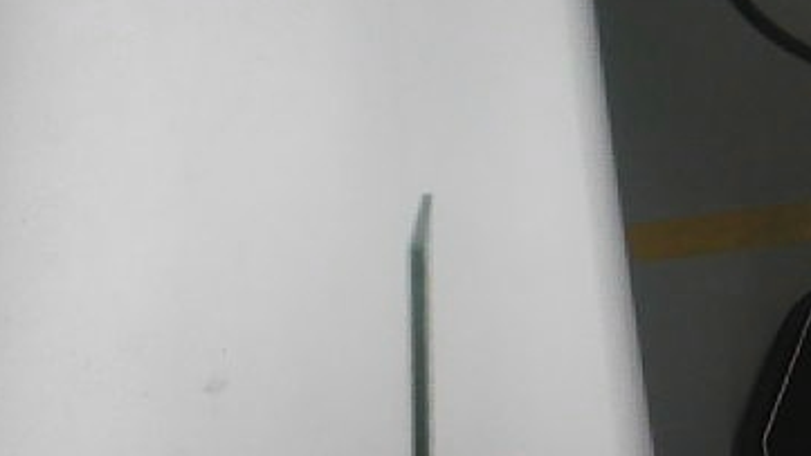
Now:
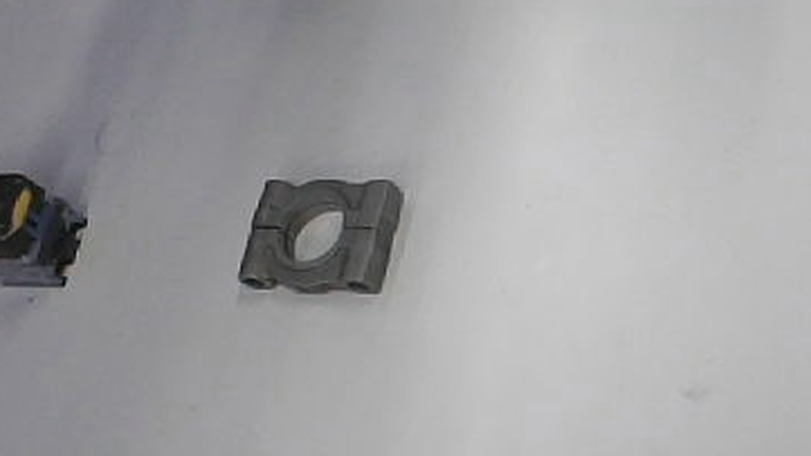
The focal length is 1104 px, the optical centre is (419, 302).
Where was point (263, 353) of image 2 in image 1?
out of view
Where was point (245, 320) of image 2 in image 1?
out of view
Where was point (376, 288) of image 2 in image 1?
out of view
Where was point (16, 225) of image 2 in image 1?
out of view
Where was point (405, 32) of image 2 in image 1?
out of view
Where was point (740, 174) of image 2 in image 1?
[232, 158]
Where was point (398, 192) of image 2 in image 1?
out of view
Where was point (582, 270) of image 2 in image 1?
[88, 282]
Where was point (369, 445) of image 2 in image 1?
out of view
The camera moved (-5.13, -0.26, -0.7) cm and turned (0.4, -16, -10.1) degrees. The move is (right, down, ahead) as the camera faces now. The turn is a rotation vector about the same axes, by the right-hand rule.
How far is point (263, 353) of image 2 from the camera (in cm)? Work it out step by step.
Same point in image 1: out of view, so can't triangulate
Depth by eye ≈ 37.2 cm
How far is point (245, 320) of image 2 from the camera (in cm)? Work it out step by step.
Same point in image 1: out of view, so can't triangulate
Depth by eye ≈ 38.1 cm
